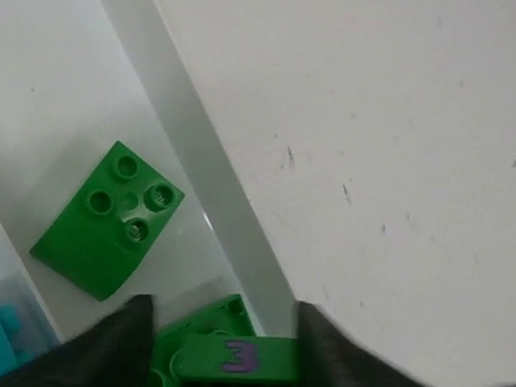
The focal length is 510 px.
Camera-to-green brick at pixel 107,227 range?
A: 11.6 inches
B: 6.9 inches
B
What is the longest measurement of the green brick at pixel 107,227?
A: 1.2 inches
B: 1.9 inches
B
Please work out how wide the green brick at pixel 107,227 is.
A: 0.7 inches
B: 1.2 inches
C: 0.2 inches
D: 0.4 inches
B
